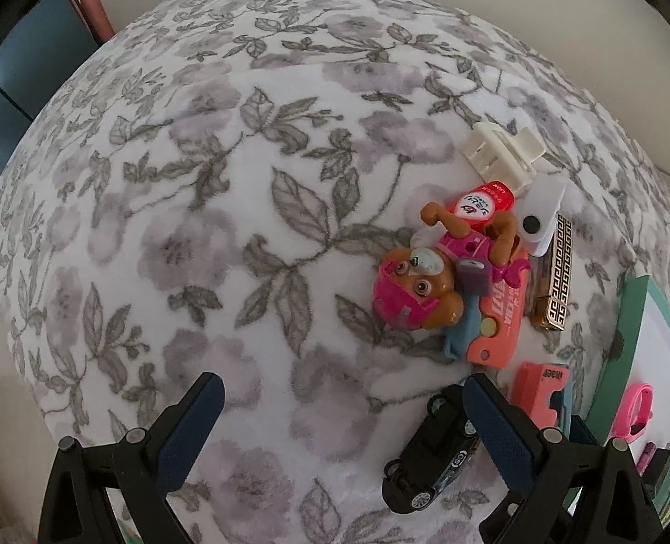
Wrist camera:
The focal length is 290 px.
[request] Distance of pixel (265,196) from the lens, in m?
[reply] about 0.17 meters
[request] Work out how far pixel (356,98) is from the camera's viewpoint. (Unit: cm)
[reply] about 19 centimeters
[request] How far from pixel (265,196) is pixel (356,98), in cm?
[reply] about 11 centimeters
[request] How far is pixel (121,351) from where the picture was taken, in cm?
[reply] about 14 centimeters
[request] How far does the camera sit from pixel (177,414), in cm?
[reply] about 7 centimeters
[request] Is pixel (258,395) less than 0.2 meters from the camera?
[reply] yes
